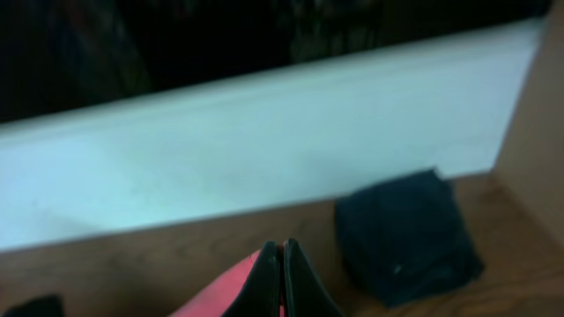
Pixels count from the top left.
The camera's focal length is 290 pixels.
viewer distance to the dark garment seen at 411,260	0.548m
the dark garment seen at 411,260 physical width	0.264m
